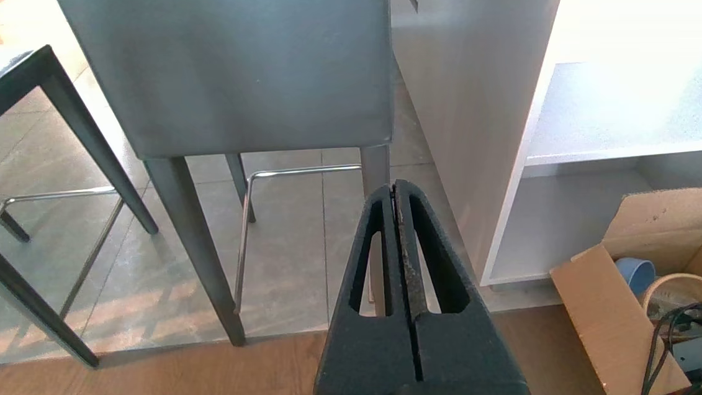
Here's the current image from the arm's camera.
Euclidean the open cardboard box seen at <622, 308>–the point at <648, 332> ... 2.3 inches
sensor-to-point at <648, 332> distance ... 25.5 inches
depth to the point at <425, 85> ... 49.5 inches
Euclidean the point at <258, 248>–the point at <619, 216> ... 34.4 inches
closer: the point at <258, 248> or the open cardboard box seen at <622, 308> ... the open cardboard box seen at <622, 308>
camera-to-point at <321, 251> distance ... 43.5 inches
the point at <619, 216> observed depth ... 29.3 inches
